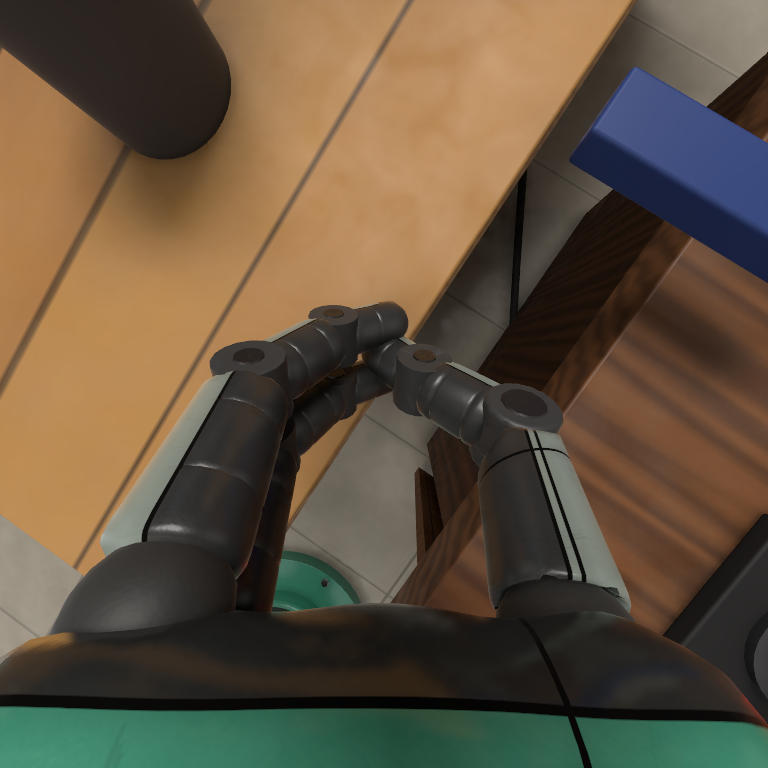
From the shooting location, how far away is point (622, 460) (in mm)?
188

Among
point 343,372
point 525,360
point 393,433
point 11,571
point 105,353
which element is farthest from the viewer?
point 11,571

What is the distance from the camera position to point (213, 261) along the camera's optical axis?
16.3 cm

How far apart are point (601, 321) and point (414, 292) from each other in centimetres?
14.9

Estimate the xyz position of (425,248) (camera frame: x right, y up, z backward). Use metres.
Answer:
(0.020, 0.066, -0.153)

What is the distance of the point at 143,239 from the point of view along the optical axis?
0.166 metres

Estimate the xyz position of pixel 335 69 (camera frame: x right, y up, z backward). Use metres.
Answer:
(-0.024, 0.153, -0.153)

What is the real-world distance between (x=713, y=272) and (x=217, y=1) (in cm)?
30.0

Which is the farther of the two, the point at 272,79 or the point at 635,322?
the point at 635,322

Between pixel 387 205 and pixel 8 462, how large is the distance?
25.5cm

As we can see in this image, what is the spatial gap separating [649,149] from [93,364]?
10.87 inches

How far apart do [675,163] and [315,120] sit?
15.6 cm

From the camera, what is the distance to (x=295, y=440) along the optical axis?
92 mm

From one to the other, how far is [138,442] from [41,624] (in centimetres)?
168.5

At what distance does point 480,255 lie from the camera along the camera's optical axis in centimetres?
93.8

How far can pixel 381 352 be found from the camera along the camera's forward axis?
0.111 metres

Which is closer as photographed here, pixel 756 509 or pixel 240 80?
pixel 240 80

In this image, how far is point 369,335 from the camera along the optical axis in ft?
0.343

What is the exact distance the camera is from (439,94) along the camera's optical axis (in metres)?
0.149

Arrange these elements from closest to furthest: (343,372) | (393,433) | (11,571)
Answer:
(343,372) < (393,433) < (11,571)

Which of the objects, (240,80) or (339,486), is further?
(339,486)

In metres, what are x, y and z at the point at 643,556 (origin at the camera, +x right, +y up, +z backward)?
(0.157, -0.105, -0.190)

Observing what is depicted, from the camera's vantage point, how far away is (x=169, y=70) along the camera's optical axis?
12.7 cm
